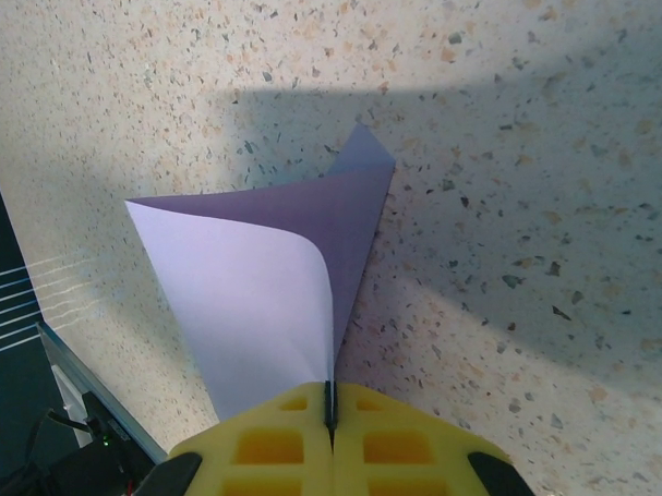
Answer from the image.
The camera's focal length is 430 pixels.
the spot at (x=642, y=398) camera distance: 9 centimeters
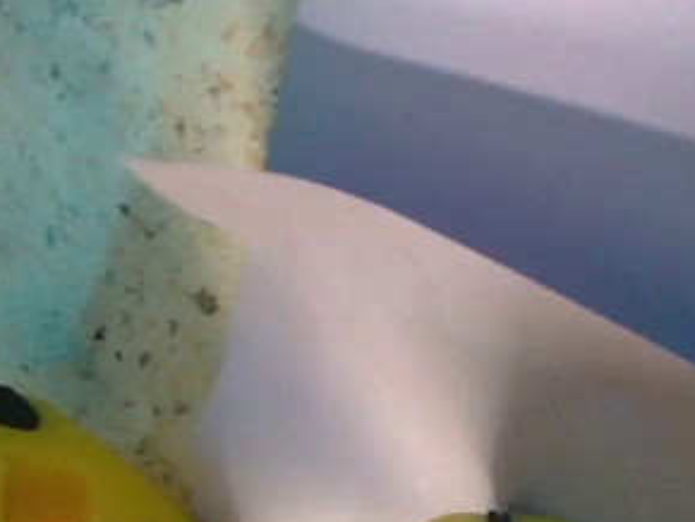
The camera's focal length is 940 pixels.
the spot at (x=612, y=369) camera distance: 8 centimeters
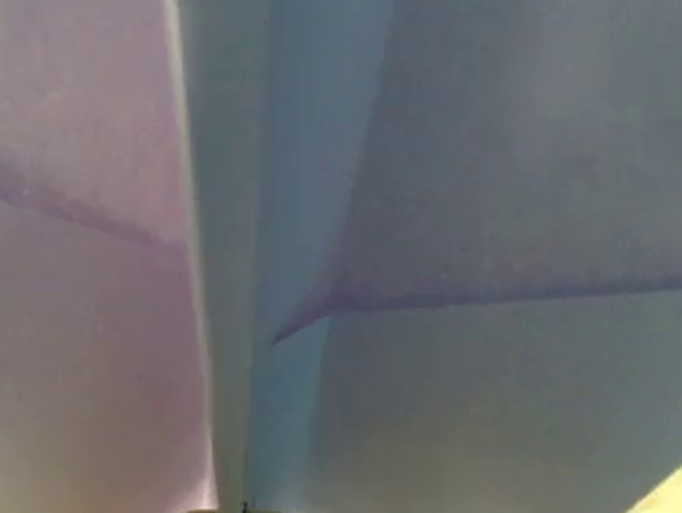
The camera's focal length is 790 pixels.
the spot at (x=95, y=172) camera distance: 11 centimeters
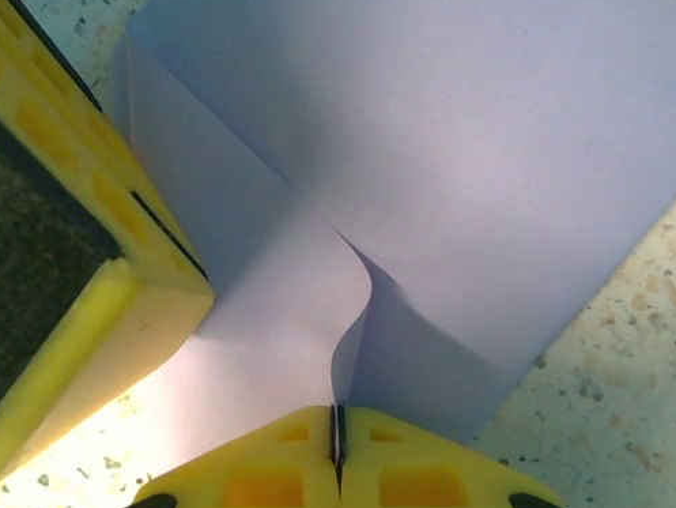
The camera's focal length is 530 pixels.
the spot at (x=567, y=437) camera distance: 9 centimeters
